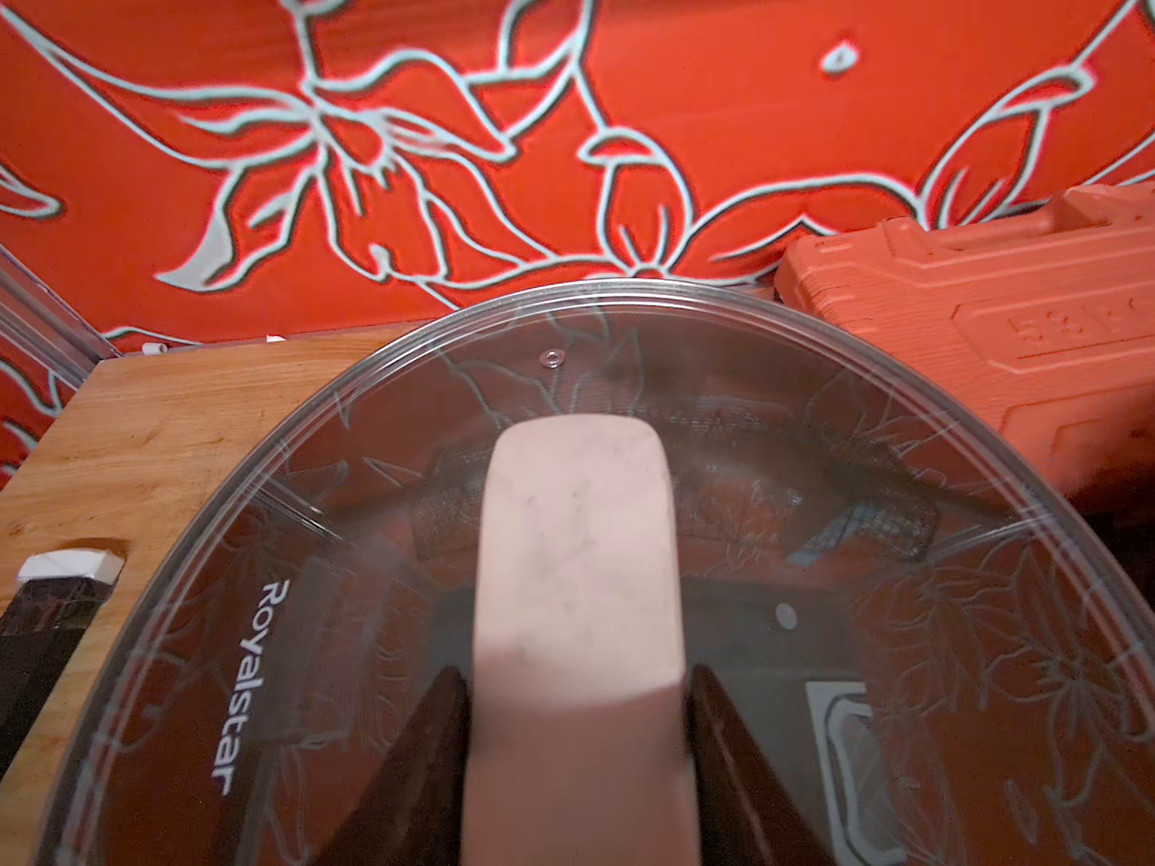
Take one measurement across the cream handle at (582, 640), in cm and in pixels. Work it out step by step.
True span ≈ 3.8 cm
Edges: (473, 640), (683, 640)
Span in pixels = 683 - 473 = 210 px
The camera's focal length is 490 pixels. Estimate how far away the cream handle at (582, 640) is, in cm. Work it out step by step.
Depth = focal length × true span / span in pixels = 490 × 3.8 / 210 = 8.9 cm
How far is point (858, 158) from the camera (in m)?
0.334
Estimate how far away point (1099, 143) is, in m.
0.329
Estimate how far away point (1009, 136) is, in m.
0.325
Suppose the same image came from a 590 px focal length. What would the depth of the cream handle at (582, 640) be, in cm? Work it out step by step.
Depth = focal length × true span / span in pixels = 590 × 3.8 / 210 = 10.7 cm
